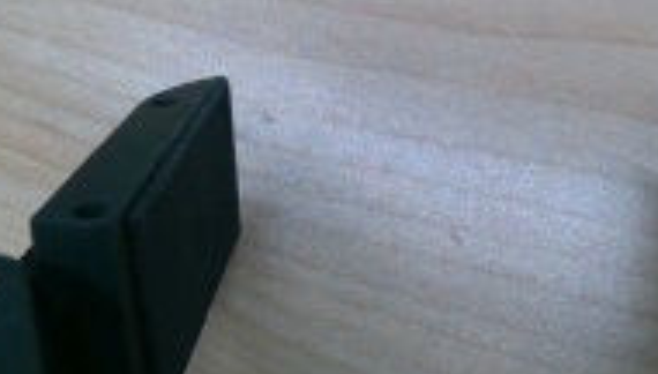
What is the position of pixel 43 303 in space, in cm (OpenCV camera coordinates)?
(-2.4, 1.0, 6.8)

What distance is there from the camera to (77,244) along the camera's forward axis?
66 mm

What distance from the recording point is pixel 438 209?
0.11 metres

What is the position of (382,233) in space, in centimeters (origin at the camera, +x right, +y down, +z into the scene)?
(0.8, 0.7, 10.9)

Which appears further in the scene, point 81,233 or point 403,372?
point 403,372

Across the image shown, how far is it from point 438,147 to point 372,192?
0.01 m

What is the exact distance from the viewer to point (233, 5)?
12.6cm

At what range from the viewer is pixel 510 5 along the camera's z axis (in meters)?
0.12

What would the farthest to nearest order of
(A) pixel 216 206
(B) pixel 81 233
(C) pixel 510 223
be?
1. (C) pixel 510 223
2. (A) pixel 216 206
3. (B) pixel 81 233

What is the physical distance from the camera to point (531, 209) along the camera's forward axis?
10.8 cm

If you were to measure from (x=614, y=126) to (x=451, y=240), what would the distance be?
0.104 feet

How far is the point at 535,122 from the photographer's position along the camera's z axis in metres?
0.11

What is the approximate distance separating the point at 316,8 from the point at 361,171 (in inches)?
1.21

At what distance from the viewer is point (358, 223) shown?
110 mm

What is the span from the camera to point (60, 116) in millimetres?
120

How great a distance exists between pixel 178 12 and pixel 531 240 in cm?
6.8

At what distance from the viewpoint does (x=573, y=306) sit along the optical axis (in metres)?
0.10

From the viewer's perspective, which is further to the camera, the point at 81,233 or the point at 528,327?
the point at 528,327

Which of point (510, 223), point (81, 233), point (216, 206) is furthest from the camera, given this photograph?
point (510, 223)

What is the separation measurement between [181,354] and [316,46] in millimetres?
60

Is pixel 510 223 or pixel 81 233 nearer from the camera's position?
pixel 81 233

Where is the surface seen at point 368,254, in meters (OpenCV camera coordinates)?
(0.006, 0.009, 0.108)
